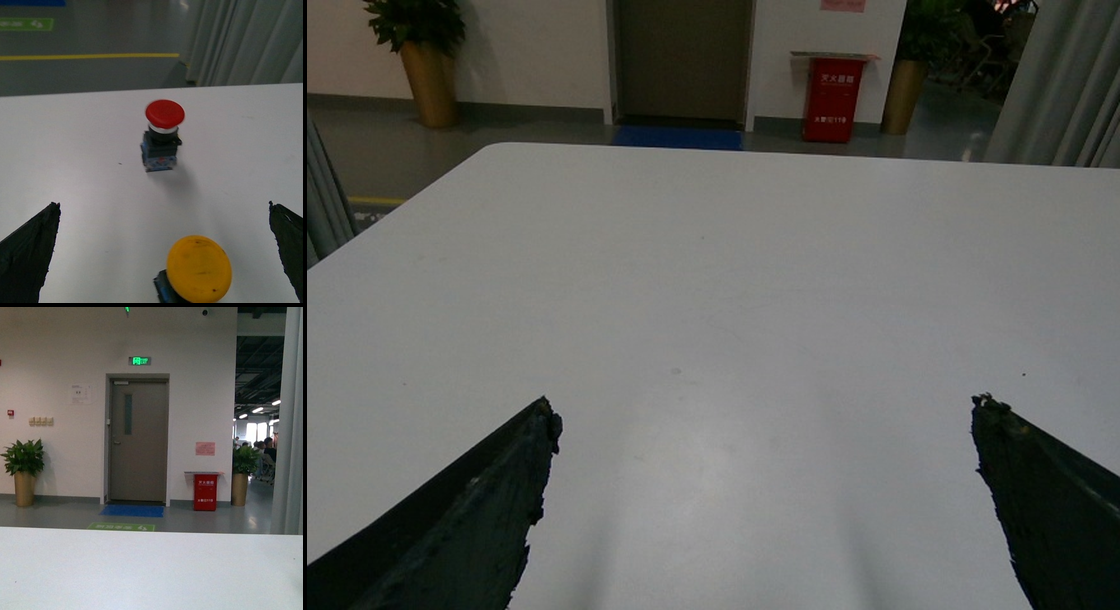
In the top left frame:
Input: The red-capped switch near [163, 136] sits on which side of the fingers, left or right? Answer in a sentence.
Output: To bring the tool in line with the red-capped switch near [163, 136], nudge it right.
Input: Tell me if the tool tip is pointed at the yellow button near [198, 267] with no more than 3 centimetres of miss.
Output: No
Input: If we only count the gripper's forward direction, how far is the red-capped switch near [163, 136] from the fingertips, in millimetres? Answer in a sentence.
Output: Measured along the approach axis, the fingertips are short of the red-capped switch near [163, 136] by 144 millimetres.
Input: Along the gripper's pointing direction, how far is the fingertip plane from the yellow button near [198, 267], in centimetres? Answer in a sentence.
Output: The fingertips would draw level with the yellow button near [198, 267] after a forward move of 1.5 centimetres.
